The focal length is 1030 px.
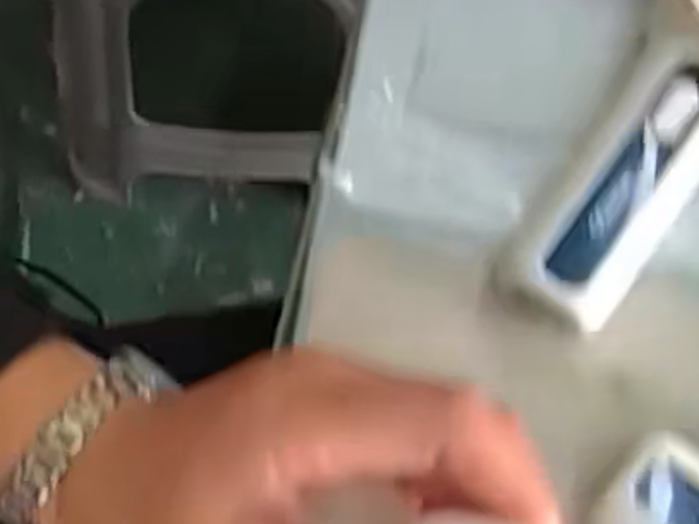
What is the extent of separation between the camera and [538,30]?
15.52 inches

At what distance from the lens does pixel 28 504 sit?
0.29 metres

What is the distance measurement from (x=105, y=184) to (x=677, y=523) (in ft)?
3.05

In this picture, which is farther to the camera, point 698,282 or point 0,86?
point 0,86

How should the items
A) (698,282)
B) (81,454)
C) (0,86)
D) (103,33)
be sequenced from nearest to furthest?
(81,454) → (698,282) → (103,33) → (0,86)

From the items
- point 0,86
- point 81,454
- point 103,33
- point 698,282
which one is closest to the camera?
point 81,454

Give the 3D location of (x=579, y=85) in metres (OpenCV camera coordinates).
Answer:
(0.083, -0.063, 0.380)

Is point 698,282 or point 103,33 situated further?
point 103,33

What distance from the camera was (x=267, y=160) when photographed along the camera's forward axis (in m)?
1.02

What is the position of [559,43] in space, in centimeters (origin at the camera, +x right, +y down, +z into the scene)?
(7.7, -8.0, 38.9)

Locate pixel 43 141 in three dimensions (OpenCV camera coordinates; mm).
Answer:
(-355, -139, 1194)

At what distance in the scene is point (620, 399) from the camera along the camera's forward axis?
13.46 inches

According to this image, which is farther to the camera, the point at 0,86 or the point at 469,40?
the point at 0,86

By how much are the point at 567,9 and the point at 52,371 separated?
0.23 m

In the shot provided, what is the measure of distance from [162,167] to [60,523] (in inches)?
31.02

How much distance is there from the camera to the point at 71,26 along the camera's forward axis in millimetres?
953

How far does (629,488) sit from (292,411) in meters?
0.11

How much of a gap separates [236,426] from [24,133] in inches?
40.02

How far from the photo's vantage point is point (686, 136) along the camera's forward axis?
0.34 metres

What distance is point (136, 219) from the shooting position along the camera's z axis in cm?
114.6

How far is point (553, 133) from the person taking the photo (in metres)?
0.37

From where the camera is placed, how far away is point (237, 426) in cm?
25.9
